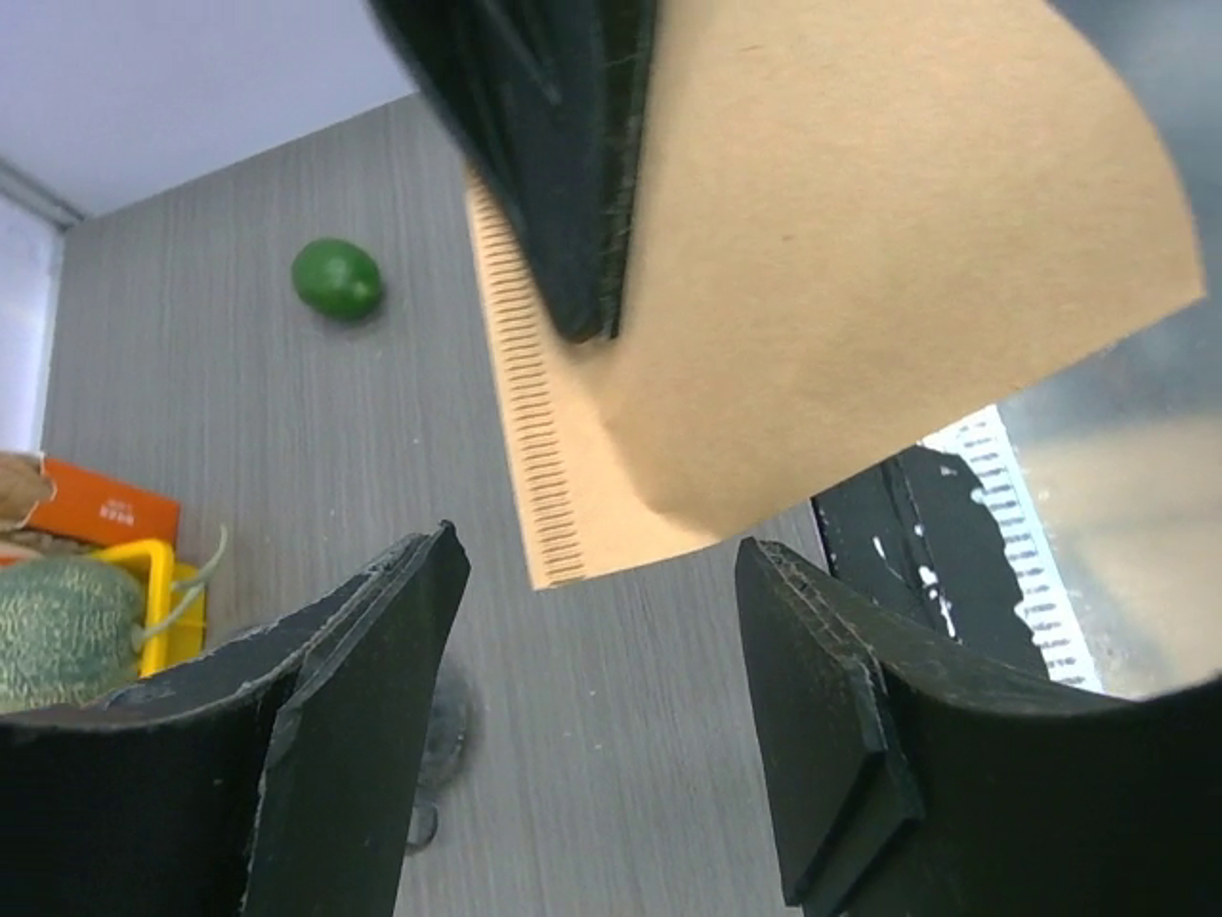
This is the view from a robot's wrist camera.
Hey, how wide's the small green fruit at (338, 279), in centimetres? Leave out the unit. 7.8
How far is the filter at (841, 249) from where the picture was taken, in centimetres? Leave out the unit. 11.0
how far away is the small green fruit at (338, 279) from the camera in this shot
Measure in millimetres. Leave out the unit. 622
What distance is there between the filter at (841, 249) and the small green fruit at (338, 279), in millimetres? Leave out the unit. 587
